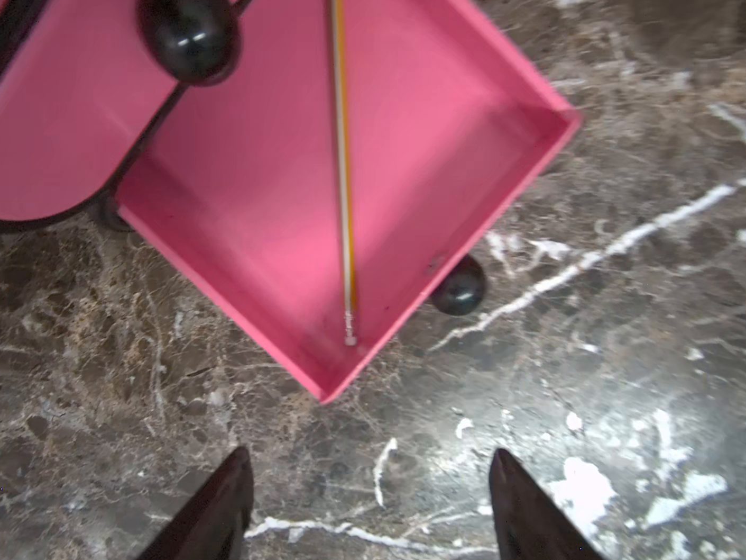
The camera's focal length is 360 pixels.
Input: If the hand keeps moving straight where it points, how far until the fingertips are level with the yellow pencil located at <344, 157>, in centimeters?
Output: I'd say 13.3 cm.
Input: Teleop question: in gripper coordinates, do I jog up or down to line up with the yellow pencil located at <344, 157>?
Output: The gripper should go up.
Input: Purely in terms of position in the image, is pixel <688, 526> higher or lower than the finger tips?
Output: Pixel <688, 526> is lower in the image.
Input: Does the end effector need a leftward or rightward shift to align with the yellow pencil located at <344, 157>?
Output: The answer is left.
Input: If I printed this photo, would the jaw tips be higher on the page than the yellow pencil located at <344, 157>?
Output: No.
